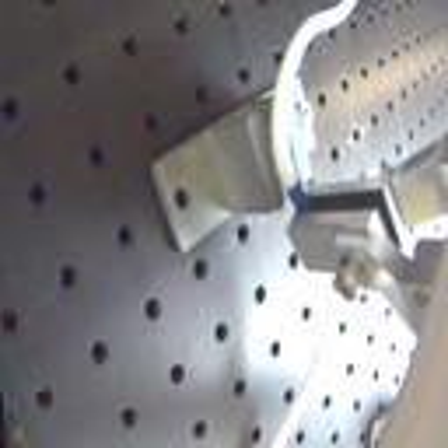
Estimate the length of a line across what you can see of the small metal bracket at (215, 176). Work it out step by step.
Actual span ≈ 4.5 cm
Edge pixels: (161, 202), (272, 150)
Span in the image = √((272 − 161)² + (202 − 150)²) = 123 px
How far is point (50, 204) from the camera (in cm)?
11.9
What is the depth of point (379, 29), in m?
0.238
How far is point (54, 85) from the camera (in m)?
0.118
